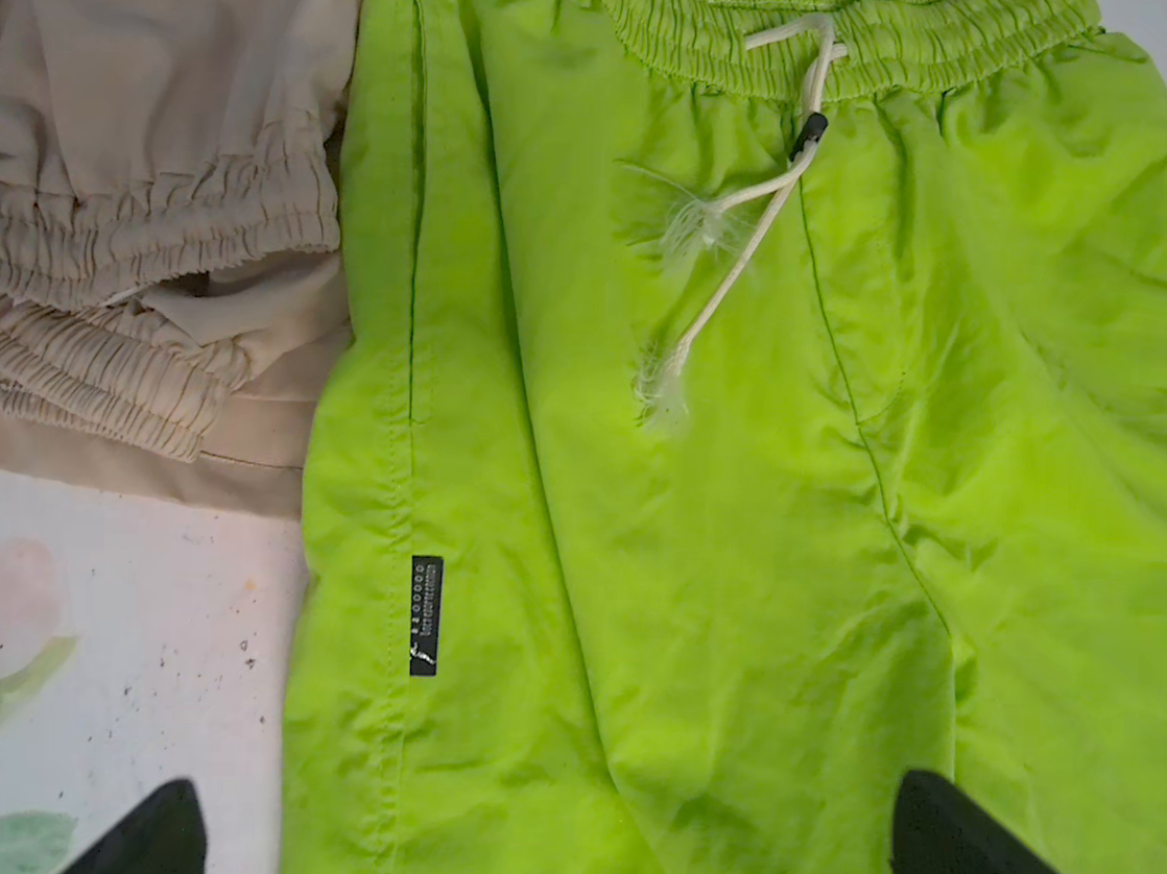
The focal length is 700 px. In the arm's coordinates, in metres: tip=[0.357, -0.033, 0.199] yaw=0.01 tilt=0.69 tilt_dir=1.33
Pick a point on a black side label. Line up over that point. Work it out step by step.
Black side label: pixel (427, 617)
Going straight down, the gripper lands at: (446, 642)
Offset right in the image ≈ -0.007 m
Offset up in the image ≈ 0.009 m
Image right, in the arm's axes = (cos(yaw), sin(yaw)) = (cos(0.01), sin(0.01)) = (1.000, 0.010)
Image up, in the arm's axes = (-sin(yaw), cos(yaw)) = (-0.010, 1.000)
Move = offset right × image right + offset up × image up = -0.007 × (1.000, 0.010) + 0.009 × (-0.010, 1.000) = (-0.007, 0.009) m
Target = tip + move = (0.357, -0.033) + (-0.007, 0.009) = (0.350, -0.024) m
Distance to move = √((-0.007)² + 0.009²) = 0.011 m
Already lined up (within 0.02 m)? 0.011 < 0.02, so yes
